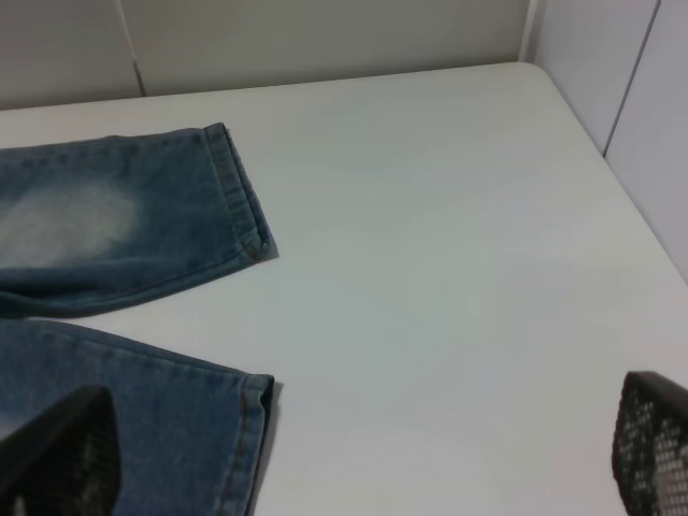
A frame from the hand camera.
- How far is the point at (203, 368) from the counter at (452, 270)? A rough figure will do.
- 20 centimeters.
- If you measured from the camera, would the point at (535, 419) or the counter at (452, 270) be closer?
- The point at (535, 419).
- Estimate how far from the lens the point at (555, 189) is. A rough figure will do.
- 57 centimeters.
